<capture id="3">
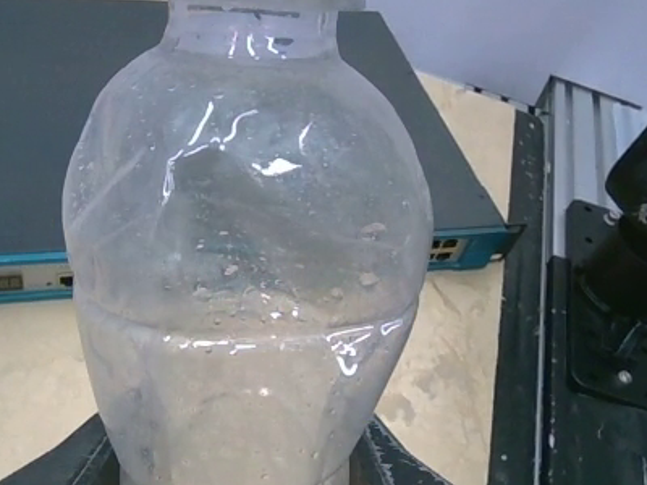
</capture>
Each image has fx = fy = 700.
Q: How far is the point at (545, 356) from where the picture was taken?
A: approximately 19.7 inches
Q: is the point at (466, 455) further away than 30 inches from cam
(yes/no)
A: no
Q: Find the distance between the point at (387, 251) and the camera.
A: approximately 3.9 inches
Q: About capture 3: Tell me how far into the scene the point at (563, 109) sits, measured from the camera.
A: approximately 28.9 inches
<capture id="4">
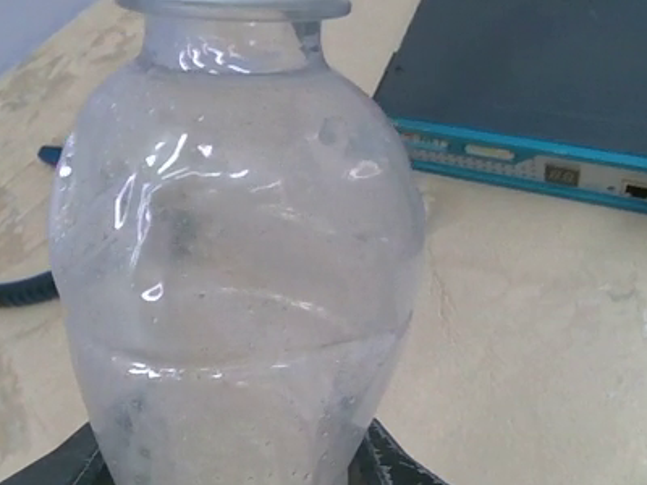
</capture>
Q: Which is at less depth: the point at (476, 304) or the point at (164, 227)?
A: the point at (164, 227)
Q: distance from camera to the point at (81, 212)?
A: approximately 3.7 inches
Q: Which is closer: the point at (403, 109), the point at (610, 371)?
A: the point at (610, 371)
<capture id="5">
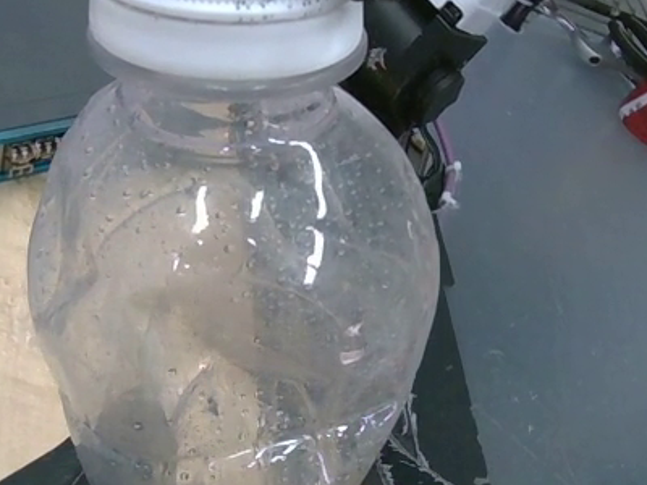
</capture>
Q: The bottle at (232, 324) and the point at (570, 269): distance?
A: approximately 22.2 inches
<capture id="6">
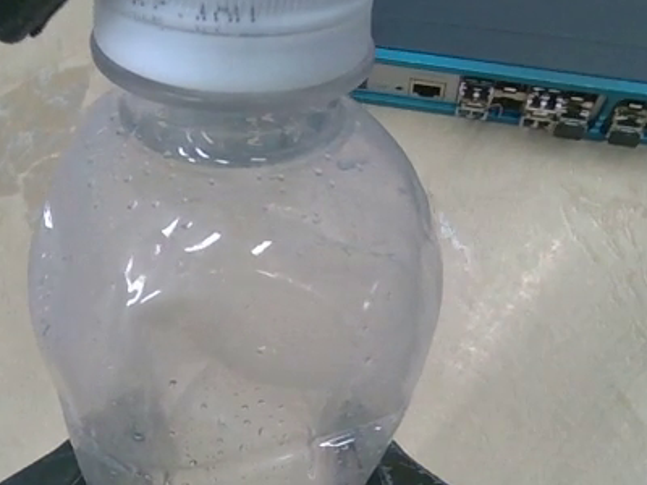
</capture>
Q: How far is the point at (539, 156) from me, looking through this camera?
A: approximately 13.1 inches
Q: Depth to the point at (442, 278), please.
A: approximately 12.4 inches
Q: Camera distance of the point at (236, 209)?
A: approximately 3.1 inches
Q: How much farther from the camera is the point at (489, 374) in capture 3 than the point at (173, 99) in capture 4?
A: 15.4 inches
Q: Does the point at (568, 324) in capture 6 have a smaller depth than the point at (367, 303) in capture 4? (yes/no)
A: no
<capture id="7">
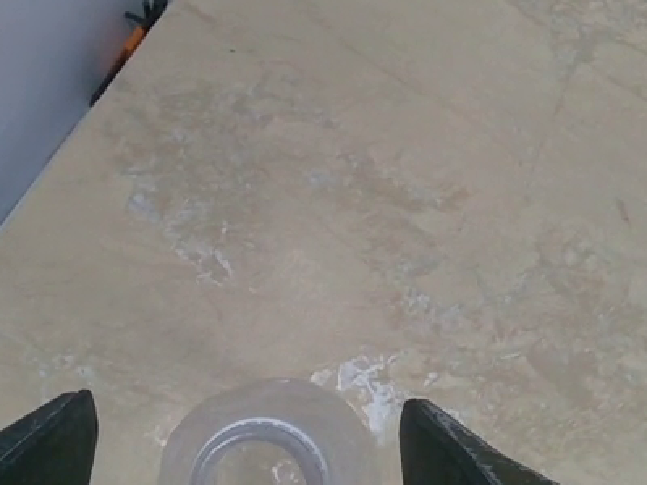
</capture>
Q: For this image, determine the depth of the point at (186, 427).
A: approximately 13.4 inches
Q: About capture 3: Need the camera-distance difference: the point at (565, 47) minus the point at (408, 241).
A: approximately 25.0 inches
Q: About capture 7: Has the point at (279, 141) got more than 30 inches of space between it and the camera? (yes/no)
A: no
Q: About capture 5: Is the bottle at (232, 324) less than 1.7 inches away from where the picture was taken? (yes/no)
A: no
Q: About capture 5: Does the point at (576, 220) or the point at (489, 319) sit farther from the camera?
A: the point at (576, 220)
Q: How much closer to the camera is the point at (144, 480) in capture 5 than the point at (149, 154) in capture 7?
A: 11.9 inches
